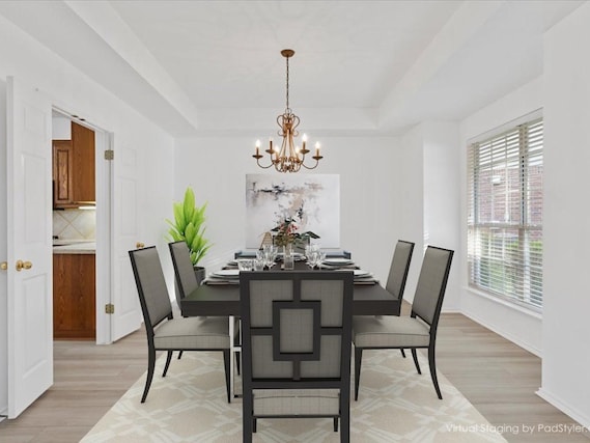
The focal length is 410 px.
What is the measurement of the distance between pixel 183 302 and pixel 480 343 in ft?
9.73

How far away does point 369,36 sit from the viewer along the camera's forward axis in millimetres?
3385

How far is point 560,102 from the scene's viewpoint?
265 cm

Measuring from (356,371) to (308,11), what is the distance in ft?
8.19

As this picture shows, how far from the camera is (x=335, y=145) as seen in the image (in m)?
6.11

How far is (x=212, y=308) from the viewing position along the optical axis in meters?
2.24

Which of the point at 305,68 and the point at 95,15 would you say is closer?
the point at 95,15

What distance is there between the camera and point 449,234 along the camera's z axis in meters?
5.25

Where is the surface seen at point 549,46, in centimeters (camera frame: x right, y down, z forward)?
(167, -116, 276)

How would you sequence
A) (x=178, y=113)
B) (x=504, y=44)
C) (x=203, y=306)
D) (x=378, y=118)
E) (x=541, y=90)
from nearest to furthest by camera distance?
(x=203, y=306)
(x=504, y=44)
(x=541, y=90)
(x=178, y=113)
(x=378, y=118)

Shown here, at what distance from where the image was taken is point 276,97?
508 cm

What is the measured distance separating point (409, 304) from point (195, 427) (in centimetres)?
388

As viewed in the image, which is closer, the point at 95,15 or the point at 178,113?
the point at 95,15

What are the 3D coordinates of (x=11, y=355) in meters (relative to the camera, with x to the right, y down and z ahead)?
(-1.65, 0.78, 2.40)

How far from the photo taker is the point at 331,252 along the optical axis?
5806mm

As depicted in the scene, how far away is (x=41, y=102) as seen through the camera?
2757 mm

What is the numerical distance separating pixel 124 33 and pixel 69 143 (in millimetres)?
2129

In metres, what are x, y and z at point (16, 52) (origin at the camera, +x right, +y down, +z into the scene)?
(-1.78, -1.08, 2.62)

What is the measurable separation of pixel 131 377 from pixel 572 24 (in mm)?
3777

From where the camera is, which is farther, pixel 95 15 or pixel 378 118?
pixel 378 118

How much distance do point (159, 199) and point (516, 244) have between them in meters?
4.18

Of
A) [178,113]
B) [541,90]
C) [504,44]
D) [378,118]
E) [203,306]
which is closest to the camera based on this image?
[203,306]

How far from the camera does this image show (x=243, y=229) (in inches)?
239
